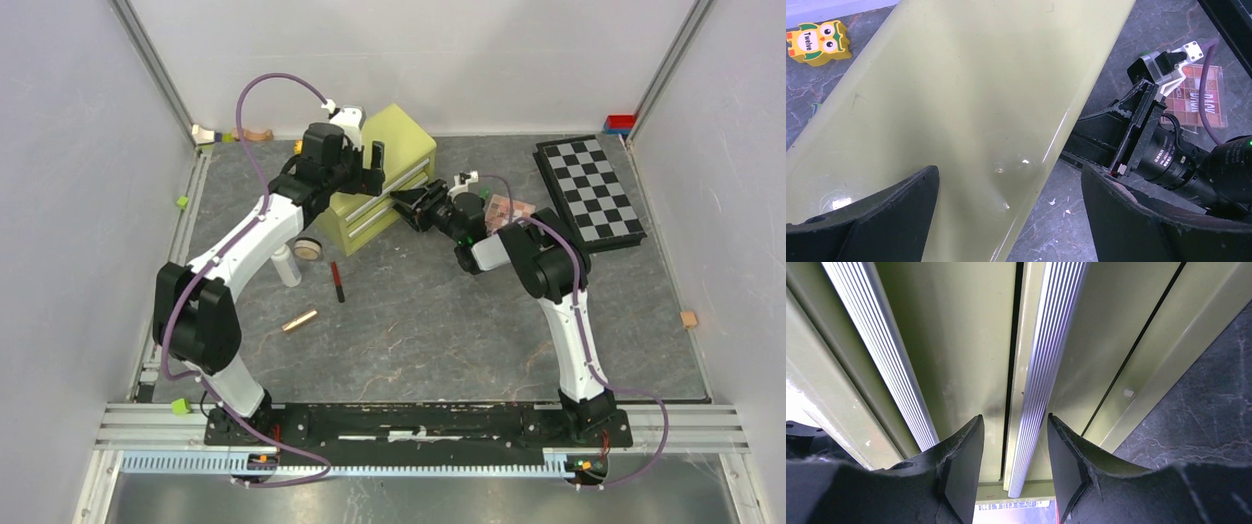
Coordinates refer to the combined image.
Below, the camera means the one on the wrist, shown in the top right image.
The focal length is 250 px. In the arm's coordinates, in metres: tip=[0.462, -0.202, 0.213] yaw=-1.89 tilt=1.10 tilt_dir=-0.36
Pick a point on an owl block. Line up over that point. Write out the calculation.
Owl block: at (817, 42)
Where the gripper would land: (1007, 173)
Gap right in the image: about -0.242 m
Gap up in the image: about 0.187 m
Image right, in the arm's axes = (cos(yaw), sin(yaw)) = (cos(-1.89), sin(-1.89)) = (-0.314, -0.949)
Image up, in the arm's axes = (-sin(yaw), cos(yaw)) = (0.949, -0.314)
Move = gap right * image right + gap up * image up = -0.242 * (-0.314, -0.949) + 0.187 * (0.949, -0.314) = (0.253, 0.171) m
New position = tip + move = (0.462, -0.202) + (0.253, 0.171) = (0.715, -0.031) m
Distance to move = sqrt(0.253^2 + 0.171^2) = 0.305 m
Already lined up (within 0.02 m)? 0.305 >= 0.02, so no
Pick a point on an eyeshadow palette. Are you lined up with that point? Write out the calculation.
Eyeshadow palette: at (1209, 104)
Where the gripper would land: (1007, 173)
Gap right in the image: about 0.330 m
Gap up in the image: about 0.121 m
Image right, in the arm's axes = (cos(yaw), sin(yaw)) = (cos(-1.89), sin(-1.89)) = (-0.314, -0.949)
Image up, in the arm's axes = (-sin(yaw), cos(yaw)) = (0.949, -0.314)
Move = gap right * image right + gap up * image up = 0.330 * (-0.314, -0.949) + 0.121 * (0.949, -0.314) = (0.011, -0.351) m
New position = tip + move = (0.462, -0.202) + (0.011, -0.351) = (0.473, -0.553) m
Distance to move = sqrt(0.011^2 + (-0.351)^2) = 0.351 m
Lined up (within 0.02 m)? 0.351 >= 0.02, so no
